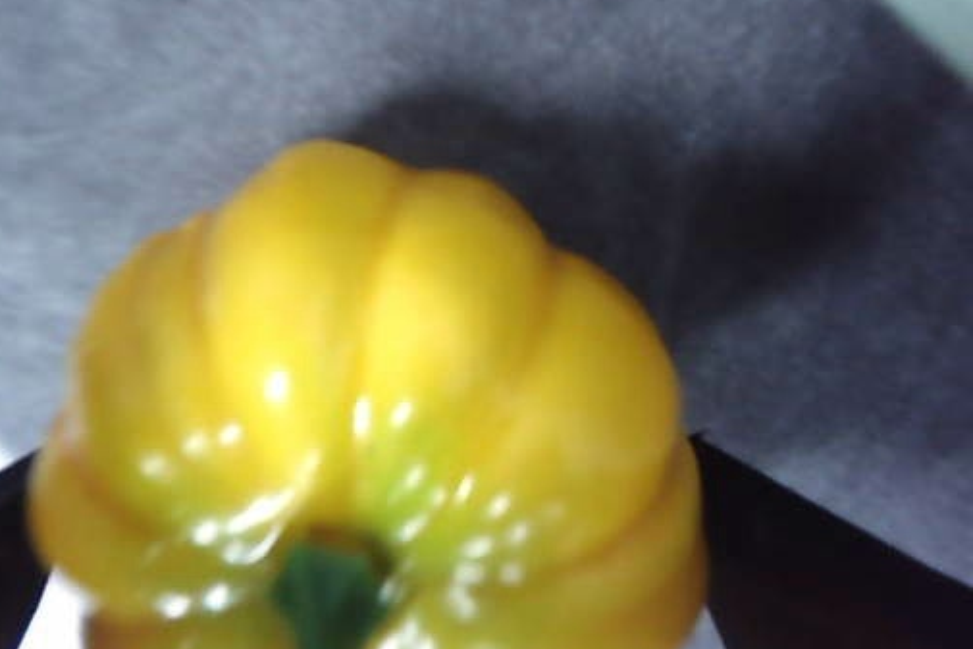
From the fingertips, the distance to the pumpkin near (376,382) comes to 5cm.
